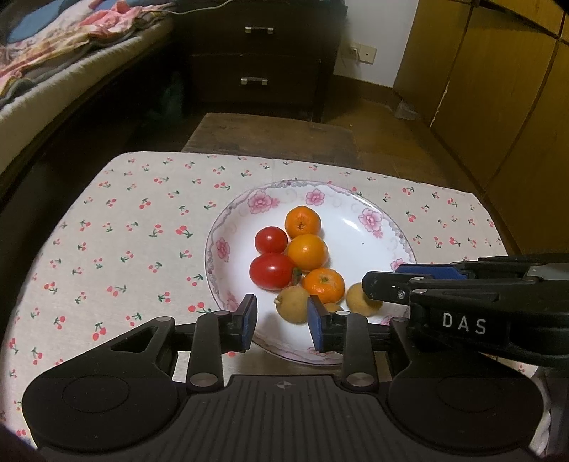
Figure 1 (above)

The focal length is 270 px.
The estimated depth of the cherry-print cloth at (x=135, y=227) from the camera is 25cm.
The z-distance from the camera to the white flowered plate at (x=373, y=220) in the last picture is 27cm.
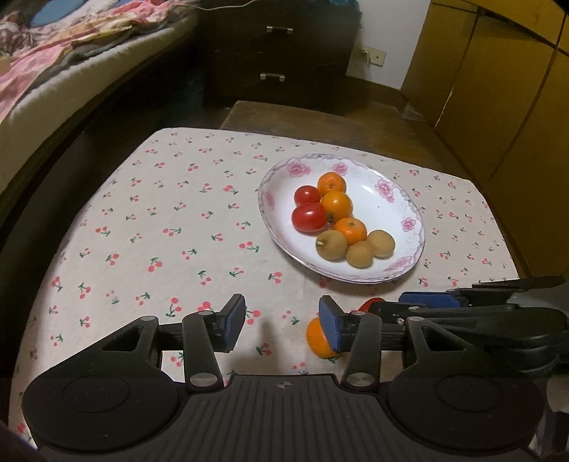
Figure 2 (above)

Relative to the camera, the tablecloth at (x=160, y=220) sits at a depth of 27cm.
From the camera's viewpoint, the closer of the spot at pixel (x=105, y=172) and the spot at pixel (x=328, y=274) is the spot at pixel (x=328, y=274).
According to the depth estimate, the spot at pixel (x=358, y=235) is 26cm from the camera.
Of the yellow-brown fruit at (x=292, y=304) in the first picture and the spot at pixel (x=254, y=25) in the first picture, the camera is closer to the yellow-brown fruit at (x=292, y=304) in the first picture.
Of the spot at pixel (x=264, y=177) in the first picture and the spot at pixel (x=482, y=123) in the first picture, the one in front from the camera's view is the spot at pixel (x=264, y=177) in the first picture.
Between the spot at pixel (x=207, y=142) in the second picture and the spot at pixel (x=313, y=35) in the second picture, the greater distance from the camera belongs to the spot at pixel (x=313, y=35) in the second picture.
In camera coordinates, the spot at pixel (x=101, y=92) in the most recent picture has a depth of 30cm.
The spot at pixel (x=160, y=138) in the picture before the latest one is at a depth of 74cm.
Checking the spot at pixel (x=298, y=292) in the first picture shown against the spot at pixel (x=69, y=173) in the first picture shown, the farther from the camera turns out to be the spot at pixel (x=69, y=173) in the first picture shown.
